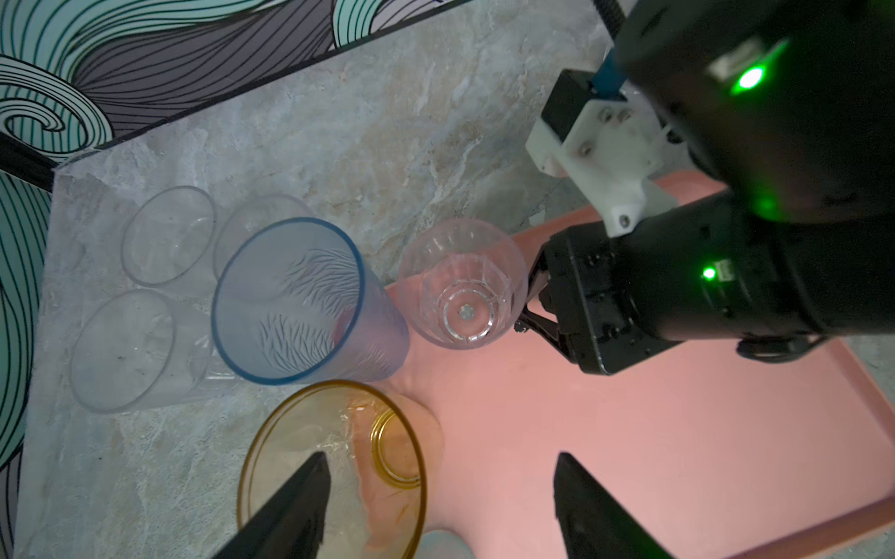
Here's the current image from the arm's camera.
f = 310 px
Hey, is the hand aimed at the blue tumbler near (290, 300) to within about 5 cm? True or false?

false

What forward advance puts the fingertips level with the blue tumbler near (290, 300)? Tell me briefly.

Around 11.9 cm forward.

